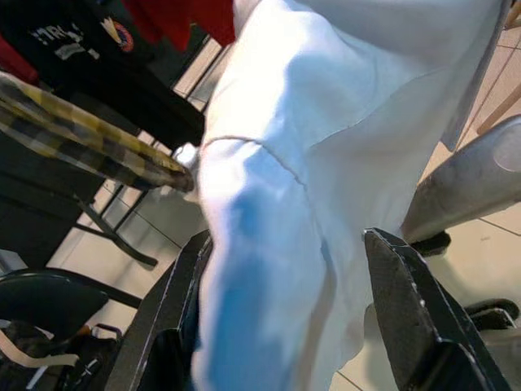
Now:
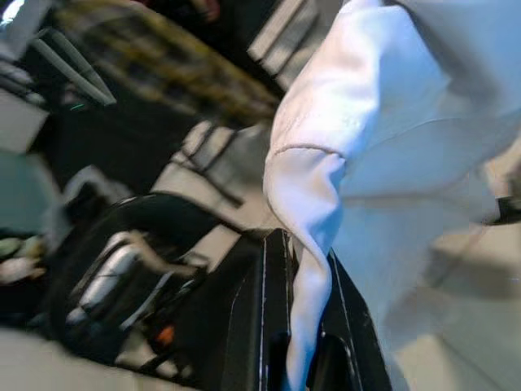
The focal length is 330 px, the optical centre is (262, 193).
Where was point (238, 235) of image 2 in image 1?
[134, 310]
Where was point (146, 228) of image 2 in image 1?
[13, 315]
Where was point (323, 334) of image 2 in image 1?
on the gripper
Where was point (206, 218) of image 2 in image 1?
[96, 294]
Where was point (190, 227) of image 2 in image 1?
[74, 307]
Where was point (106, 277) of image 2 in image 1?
out of view
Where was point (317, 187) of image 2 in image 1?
moved
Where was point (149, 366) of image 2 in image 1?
out of view
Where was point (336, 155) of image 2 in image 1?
moved
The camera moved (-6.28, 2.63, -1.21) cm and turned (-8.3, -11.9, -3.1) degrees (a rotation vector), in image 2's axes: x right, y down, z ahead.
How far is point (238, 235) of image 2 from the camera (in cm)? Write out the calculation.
In image 1: (134, 310)
Lens distortion: small
Without the rotation = (134, 310) rotated by (8.3, 11.9, 3.1) degrees = (207, 249)
Shift in x = 207 − 238 = -31 px
Pixels from centre = 207 − 262 = -55 px
Depth = (focal length × move right − pixels from centre × move ahead) / shift = (330 × (-6.28) − (-55) × (-1.21)) / (-31) = (-2072.4 − 66.55) / (-31) = -2138.95 / (-31) = 69.0 cm
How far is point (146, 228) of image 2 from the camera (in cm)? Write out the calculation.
In image 1: (13, 315)
Lens distortion: small
Without the rotation = (13, 315) rotated by (8.3, 11.9, 3.1) degrees = (110, 242)
Shift in x = 110 − 146 = -36 px
Pixels from centre = 110 − 262 = -152 px
Depth = (focal length × move right − pixels from centre × move ahead) / shift = (330 × (-6.28) − (-152) × (-1.21)) / (-36) = (-2072.4 − 183.92) / (-36) = -2256.32 / (-36) = 62.7 cm
